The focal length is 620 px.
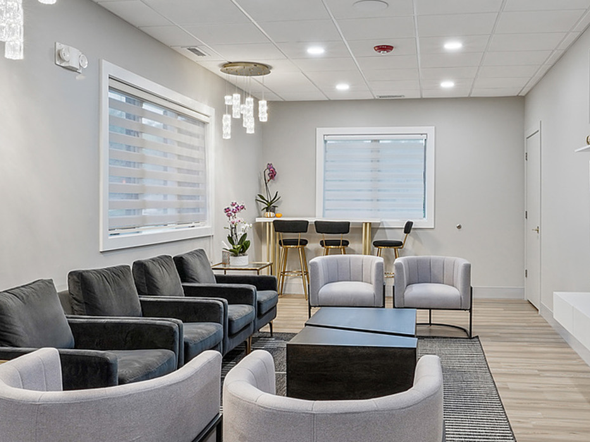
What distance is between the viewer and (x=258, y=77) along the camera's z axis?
257 inches

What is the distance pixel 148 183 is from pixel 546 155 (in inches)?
150

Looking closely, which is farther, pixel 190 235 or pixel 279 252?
pixel 279 252

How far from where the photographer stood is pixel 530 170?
22.6ft

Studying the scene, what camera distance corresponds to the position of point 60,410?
161 cm

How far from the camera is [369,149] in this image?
7.85m

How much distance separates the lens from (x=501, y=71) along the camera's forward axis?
595cm

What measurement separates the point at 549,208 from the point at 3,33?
5.04m

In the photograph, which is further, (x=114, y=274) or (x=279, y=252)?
(x=279, y=252)

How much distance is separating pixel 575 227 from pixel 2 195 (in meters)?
3.99

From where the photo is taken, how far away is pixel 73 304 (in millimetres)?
3696

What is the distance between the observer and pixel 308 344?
3.11m

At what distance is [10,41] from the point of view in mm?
2240

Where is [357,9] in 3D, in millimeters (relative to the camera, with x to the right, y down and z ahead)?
(427, -1427, 4135)

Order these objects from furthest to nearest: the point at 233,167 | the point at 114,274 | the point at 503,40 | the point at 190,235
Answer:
the point at 233,167 > the point at 190,235 > the point at 503,40 > the point at 114,274

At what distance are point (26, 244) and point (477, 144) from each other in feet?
18.1

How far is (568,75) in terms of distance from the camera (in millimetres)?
5065

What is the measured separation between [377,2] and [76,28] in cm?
192

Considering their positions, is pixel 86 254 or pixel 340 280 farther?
pixel 340 280

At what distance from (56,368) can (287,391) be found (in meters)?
1.28

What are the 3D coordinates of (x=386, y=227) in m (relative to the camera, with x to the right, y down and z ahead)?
(1.16, 0.08, 7.69)

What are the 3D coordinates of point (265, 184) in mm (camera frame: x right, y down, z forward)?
(-373, -480, 8063)

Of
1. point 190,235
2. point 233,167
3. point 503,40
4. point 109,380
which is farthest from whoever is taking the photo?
point 233,167
